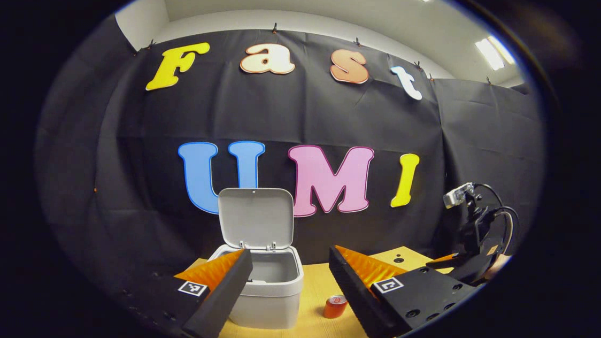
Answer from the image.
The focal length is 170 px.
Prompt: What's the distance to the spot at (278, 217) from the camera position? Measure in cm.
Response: 43.4 centimetres or so.

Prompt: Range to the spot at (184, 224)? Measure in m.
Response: It's about 0.588 metres away.

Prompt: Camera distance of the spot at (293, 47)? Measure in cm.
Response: Maybe 62.4 centimetres.

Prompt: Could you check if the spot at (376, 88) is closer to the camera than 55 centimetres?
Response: No.

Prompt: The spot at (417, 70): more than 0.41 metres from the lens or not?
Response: Yes.

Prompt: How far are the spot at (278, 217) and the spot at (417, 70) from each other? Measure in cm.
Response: That's roughly 129.2 centimetres.

